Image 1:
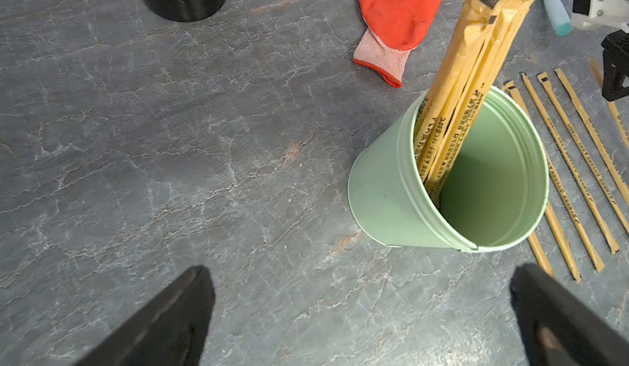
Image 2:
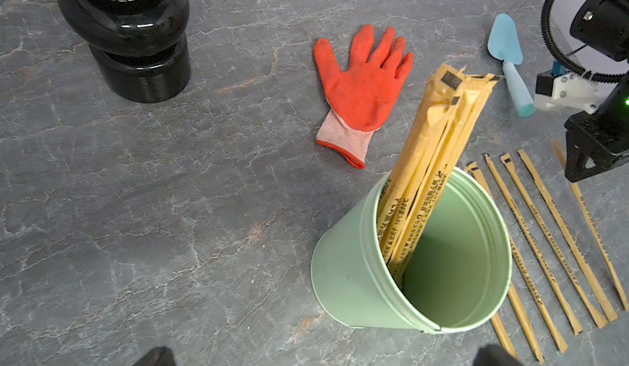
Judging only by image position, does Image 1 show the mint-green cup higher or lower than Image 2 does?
higher

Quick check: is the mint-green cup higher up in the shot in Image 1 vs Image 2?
yes

